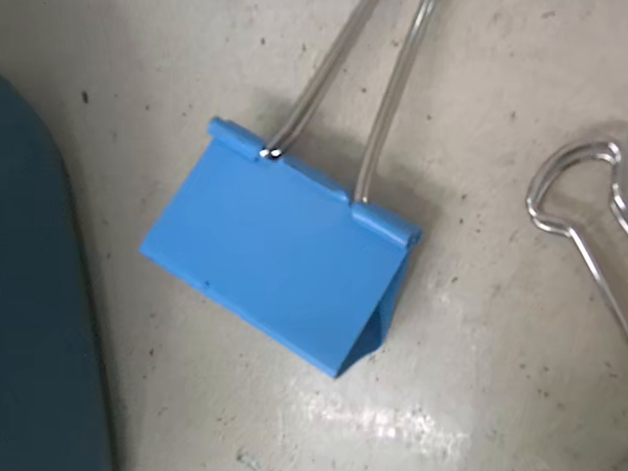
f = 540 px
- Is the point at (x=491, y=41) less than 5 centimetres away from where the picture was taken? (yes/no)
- no
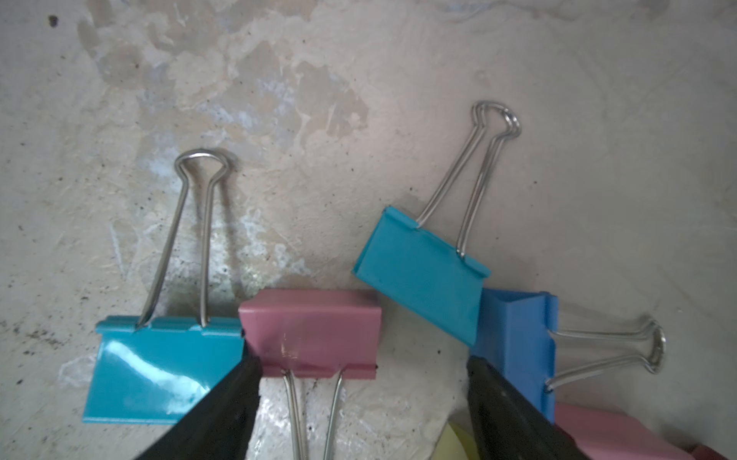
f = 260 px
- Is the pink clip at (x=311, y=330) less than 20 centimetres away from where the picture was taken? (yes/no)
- yes
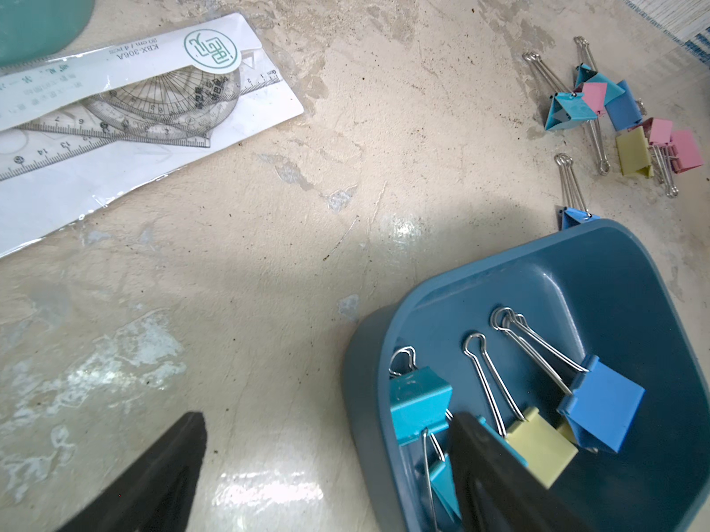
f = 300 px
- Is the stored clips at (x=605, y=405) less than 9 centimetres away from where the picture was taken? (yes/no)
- no
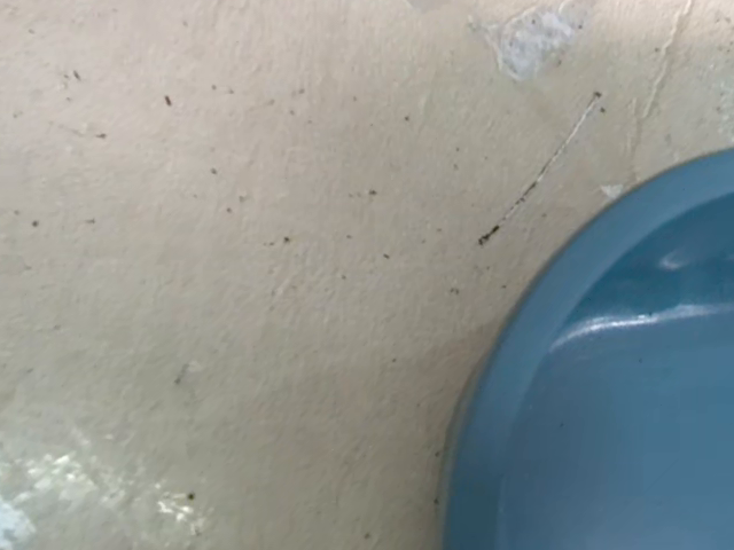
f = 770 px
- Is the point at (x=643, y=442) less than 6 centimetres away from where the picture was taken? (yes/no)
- no
